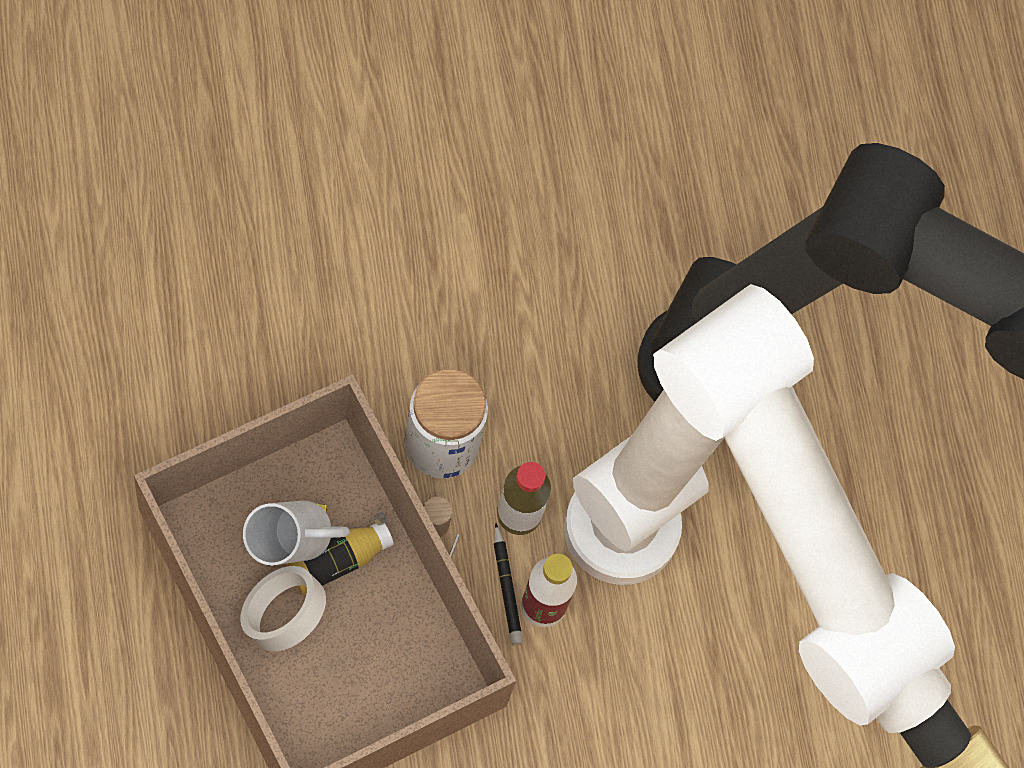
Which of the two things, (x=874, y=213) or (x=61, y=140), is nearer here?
(x=874, y=213)

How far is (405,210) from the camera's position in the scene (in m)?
3.148

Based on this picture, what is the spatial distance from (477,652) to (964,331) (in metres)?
0.701

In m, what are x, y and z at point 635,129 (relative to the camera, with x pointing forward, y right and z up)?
(3.209, 0.146, 0.300)

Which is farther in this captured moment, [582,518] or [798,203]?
[798,203]

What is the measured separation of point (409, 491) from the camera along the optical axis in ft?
9.539

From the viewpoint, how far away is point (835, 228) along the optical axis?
2.545 m

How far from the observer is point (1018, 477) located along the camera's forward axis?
3.103 meters

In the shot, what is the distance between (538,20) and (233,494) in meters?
0.694

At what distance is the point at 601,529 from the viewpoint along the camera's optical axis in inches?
114.37

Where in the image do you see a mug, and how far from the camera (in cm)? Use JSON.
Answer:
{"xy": [288, 532], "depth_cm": 295.0}

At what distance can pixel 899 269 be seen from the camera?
2552 millimetres

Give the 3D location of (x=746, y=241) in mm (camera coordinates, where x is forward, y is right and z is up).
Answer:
(3173, 274, 166)

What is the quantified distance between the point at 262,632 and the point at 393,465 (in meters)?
0.226

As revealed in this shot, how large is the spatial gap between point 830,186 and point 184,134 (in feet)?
2.492

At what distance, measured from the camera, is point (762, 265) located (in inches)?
108.59

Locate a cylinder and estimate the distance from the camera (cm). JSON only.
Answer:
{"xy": [439, 513], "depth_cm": 297.3}

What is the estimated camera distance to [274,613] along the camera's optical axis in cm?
296.9

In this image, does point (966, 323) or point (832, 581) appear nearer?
point (832, 581)
